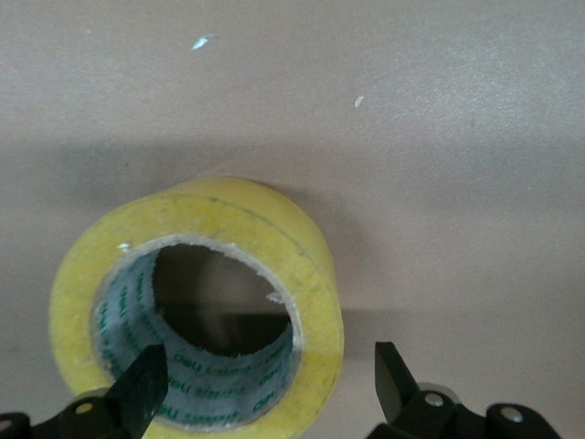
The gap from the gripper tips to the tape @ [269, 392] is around 2.2 cm.
